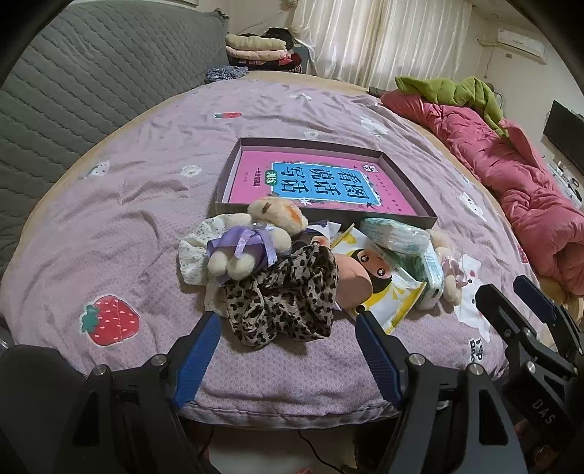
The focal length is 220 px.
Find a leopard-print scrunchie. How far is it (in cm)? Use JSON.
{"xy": [288, 298], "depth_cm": 17.4}
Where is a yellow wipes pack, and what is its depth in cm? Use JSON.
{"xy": [396, 290], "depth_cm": 19.7}
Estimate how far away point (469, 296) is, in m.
0.236
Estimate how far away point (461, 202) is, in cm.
39.2
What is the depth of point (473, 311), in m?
0.222
